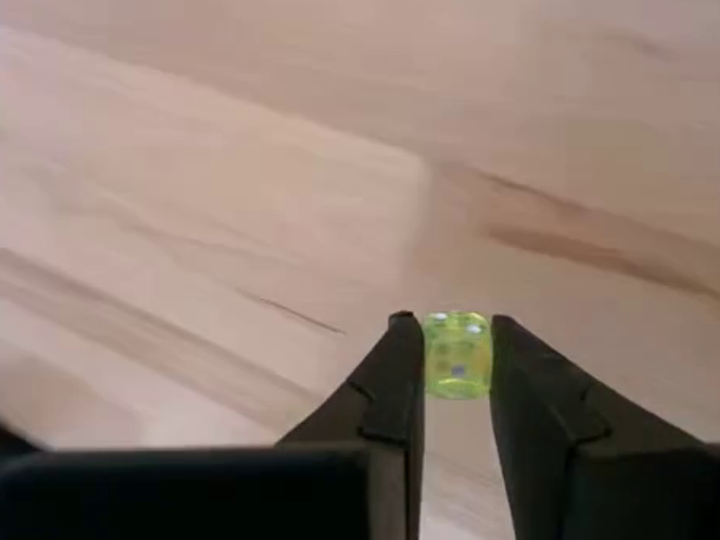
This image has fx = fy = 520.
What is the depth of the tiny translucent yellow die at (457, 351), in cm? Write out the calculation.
Real span ≈ 1.8 cm
Edges: (457, 312), (457, 399)
Span in pixels = 399 - 312 = 87 px
Depth = focal length · real span / span in pixels = 520 · 1.8 / 87 = 10.8 cm
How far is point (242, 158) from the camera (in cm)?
18.3
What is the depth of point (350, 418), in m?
0.064
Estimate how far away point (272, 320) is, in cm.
19.1
